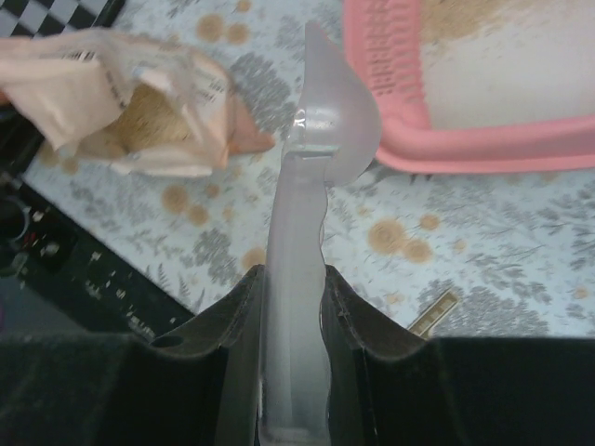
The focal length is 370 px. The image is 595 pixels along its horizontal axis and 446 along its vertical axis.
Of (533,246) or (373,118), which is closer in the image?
(373,118)

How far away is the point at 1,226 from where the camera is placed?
0.500m

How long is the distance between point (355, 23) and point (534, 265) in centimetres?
34.3

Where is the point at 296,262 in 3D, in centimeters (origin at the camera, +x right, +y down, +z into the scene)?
(-0.1, 1.3, 13.3)

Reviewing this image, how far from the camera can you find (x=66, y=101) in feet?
0.877

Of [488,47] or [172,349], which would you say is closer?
[172,349]

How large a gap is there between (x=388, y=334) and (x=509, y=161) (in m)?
0.337

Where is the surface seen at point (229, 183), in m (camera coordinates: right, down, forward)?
(-0.093, -0.059, 0.492)

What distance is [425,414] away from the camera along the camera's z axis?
0.124ft

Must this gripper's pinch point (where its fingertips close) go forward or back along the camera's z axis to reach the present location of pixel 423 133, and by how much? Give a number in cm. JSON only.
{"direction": "forward", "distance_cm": 20.1}

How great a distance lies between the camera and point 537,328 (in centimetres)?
43.1

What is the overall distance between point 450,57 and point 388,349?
465mm

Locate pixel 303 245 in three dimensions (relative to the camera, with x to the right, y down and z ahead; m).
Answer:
(0.002, 0.007, 0.137)

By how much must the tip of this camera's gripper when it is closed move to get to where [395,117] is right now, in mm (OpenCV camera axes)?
(98, -127, 210)

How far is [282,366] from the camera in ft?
0.377

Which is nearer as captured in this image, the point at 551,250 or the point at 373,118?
the point at 373,118

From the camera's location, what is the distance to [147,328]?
0.519 m

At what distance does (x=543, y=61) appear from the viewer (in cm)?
42.3

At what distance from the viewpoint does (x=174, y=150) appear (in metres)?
0.344

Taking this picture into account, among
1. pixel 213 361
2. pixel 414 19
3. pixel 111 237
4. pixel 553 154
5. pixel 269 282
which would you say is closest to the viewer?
pixel 213 361

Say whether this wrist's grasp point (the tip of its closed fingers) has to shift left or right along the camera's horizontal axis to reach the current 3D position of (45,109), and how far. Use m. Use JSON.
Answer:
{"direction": "left", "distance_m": 0.178}

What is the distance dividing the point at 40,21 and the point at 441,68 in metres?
0.555

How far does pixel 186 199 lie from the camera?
503 millimetres

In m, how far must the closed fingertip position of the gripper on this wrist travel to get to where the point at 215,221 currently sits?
0.366

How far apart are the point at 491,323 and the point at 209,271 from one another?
36.5 cm

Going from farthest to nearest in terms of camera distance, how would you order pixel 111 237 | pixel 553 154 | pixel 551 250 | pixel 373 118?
pixel 111 237 > pixel 551 250 > pixel 553 154 > pixel 373 118

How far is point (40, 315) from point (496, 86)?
0.708 metres
